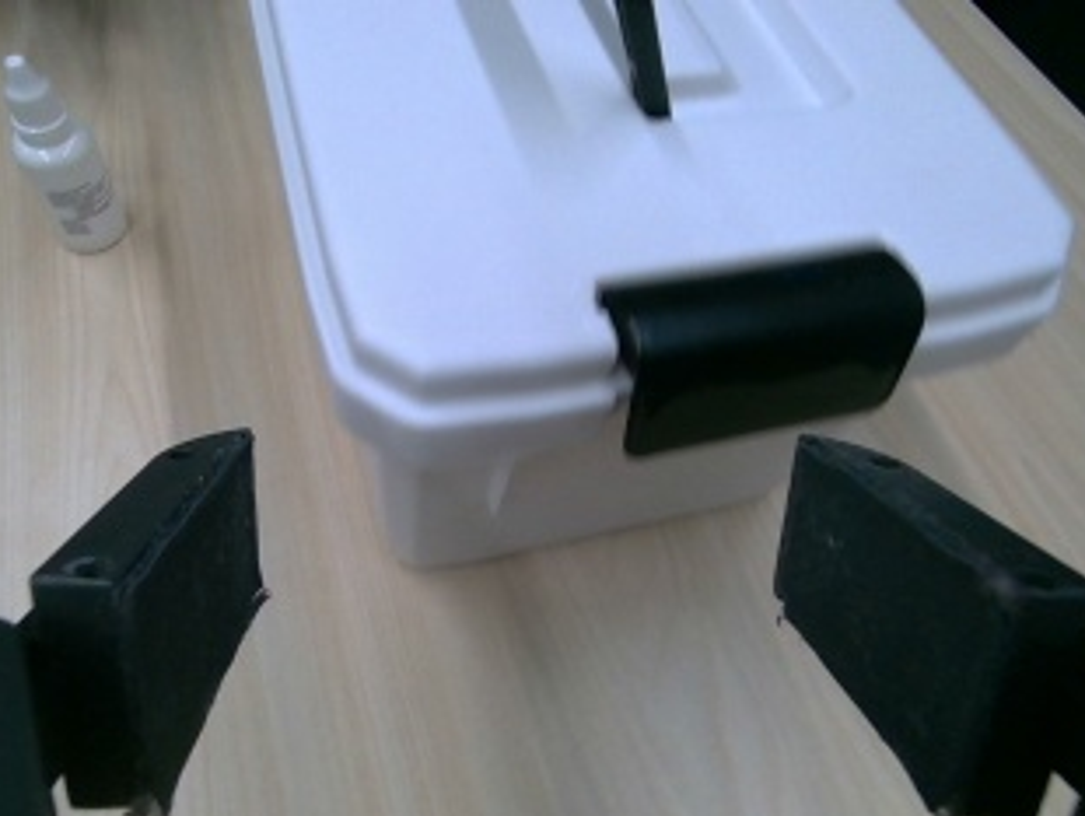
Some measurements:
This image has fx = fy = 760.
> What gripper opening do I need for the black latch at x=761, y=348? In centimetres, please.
I'd say 3.5 cm.
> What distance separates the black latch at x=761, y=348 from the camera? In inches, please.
I'd say 6.2 in.
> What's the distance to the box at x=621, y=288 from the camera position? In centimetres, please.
15.7 cm or so.
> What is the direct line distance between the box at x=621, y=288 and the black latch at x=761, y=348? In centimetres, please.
Close to 3.1 cm.
